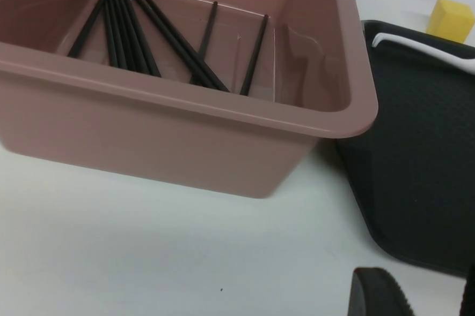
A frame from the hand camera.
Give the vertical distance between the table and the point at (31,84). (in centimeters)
Approximately 6.7 centimetres.
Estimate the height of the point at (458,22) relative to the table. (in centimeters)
Approximately 2.6 centimetres.
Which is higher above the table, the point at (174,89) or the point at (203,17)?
The point at (174,89).
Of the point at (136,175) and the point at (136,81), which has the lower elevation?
The point at (136,175).
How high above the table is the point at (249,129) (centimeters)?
Approximately 6.6 centimetres.
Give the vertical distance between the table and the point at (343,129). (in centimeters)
Approximately 8.4 centimetres.
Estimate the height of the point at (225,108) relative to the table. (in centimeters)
Approximately 8.3 centimetres.
